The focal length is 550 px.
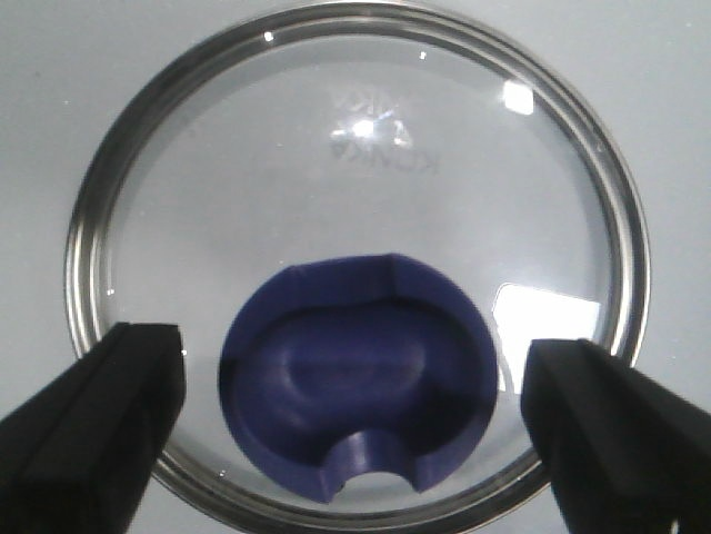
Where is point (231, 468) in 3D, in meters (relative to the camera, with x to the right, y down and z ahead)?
(-0.041, 0.074, 0.182)

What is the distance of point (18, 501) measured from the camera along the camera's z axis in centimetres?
6.8

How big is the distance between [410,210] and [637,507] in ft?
0.31

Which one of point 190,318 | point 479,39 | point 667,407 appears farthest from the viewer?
point 190,318

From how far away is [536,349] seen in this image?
0.14m

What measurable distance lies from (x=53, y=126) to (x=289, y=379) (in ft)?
0.34

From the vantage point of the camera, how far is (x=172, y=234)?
0.17 m

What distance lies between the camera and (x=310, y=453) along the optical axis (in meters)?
0.12

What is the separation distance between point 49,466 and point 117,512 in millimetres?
12

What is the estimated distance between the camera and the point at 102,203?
0.523 ft

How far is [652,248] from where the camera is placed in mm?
165

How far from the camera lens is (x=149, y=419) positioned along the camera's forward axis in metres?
0.09

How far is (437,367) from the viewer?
0.12 m

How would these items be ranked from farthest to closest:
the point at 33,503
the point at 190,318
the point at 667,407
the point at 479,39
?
the point at 190,318 → the point at 479,39 → the point at 667,407 → the point at 33,503

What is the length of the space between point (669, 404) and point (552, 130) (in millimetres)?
79

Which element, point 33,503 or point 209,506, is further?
point 209,506

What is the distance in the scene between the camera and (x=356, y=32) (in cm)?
15.0

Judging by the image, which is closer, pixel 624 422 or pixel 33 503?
pixel 33 503

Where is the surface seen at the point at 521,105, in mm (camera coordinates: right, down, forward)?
(47, -39, 156)

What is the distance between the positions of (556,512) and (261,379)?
12.5 centimetres

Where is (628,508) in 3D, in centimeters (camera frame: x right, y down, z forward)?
(4.8, 4.7, 9.8)

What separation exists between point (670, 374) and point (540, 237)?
0.201 feet
